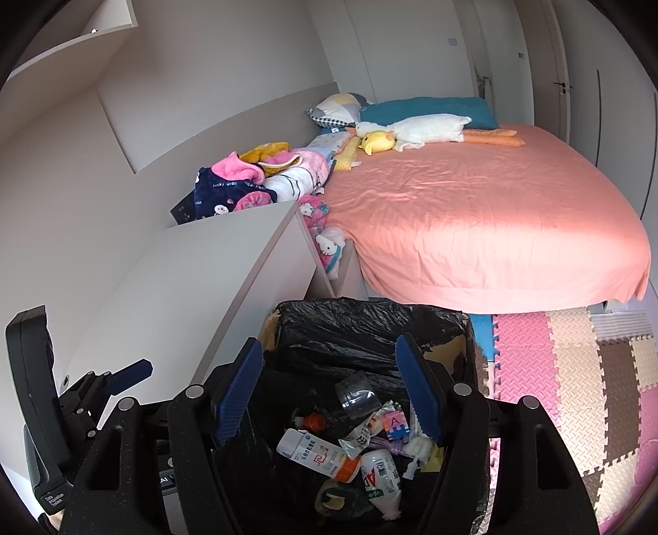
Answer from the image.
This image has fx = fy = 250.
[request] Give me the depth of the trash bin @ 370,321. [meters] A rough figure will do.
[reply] Roughly 0.38 m.
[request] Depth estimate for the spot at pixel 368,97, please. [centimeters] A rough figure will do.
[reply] Roughly 227 cm.
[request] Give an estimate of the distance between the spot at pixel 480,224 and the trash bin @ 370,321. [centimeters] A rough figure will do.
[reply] Roughly 62 cm.
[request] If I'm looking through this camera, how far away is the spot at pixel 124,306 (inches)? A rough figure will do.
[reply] Roughly 17 in.
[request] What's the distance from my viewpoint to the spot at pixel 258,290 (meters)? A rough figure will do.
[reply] Roughly 0.39 m.
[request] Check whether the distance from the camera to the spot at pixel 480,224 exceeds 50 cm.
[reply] Yes.
